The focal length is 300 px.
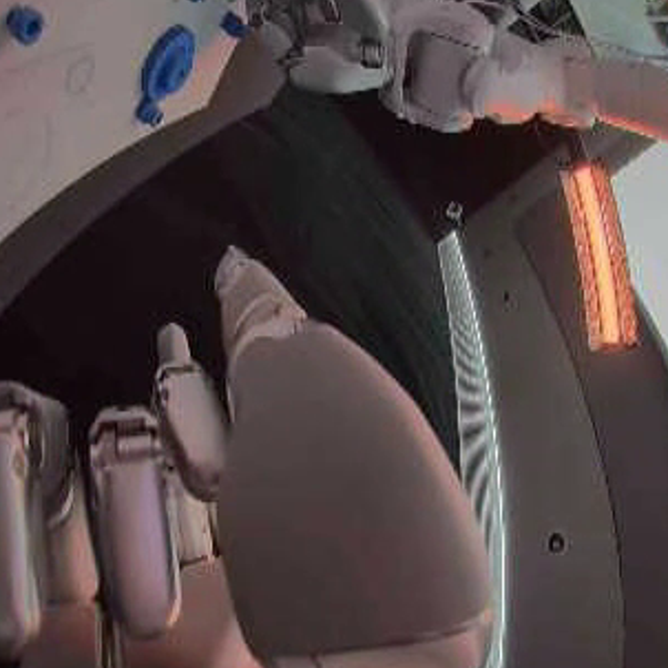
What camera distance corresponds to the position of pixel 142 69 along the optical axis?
0.178m

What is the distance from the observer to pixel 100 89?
147 millimetres

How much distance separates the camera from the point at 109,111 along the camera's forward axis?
0.173 m

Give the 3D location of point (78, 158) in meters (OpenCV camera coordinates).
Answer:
(-0.194, -0.124, 0.168)

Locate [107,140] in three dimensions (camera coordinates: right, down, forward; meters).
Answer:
(-0.185, -0.144, 0.192)

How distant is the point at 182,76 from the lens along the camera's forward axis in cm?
21.7

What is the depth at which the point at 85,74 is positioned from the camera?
123 millimetres

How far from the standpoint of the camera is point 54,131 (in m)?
0.125

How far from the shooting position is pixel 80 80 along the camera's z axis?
123mm

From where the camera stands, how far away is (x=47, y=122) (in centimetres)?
11.4

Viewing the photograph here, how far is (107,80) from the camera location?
14.8cm

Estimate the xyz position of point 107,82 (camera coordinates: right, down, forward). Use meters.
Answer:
(-0.151, -0.156, 0.150)
